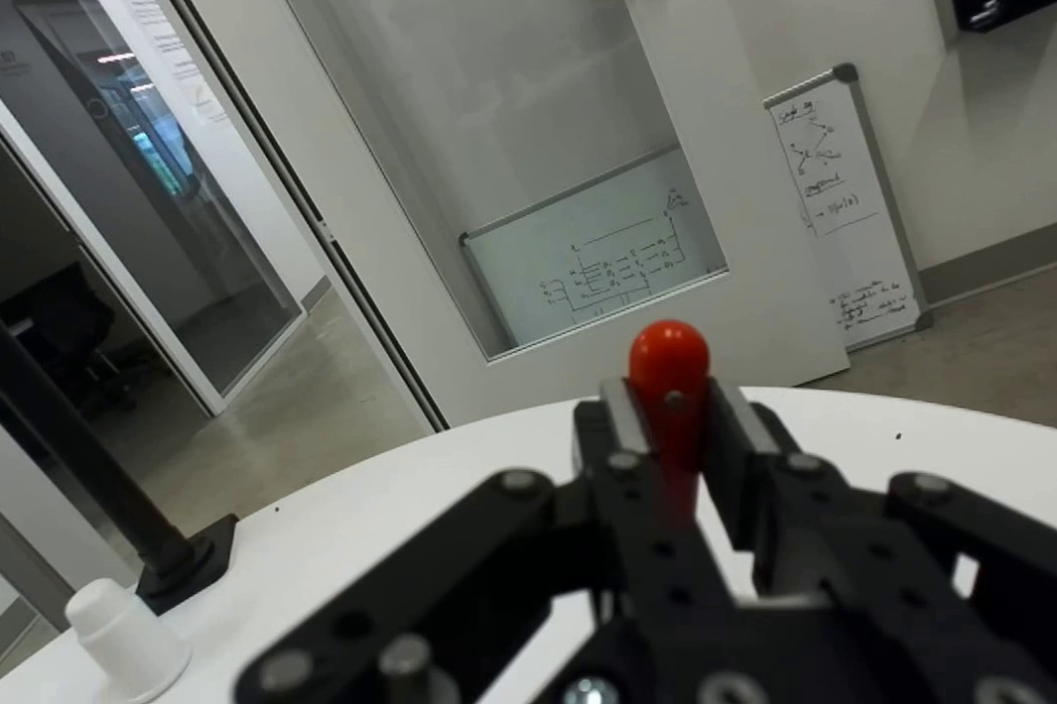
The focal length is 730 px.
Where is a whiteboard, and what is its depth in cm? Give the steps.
Pixel: (844, 199)
Opposite edges: (808, 81), (887, 337)
Span in the image = sqrt((887 - 808)**2 + (337 - 81)**2) = 268 px
Physical span ~ 61.8 cm
Depth = focal length * physical span / span in the image = 730 * 61.8 / 268 = 168.3 cm
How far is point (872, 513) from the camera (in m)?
0.12
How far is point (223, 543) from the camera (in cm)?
56.2
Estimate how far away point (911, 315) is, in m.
1.69
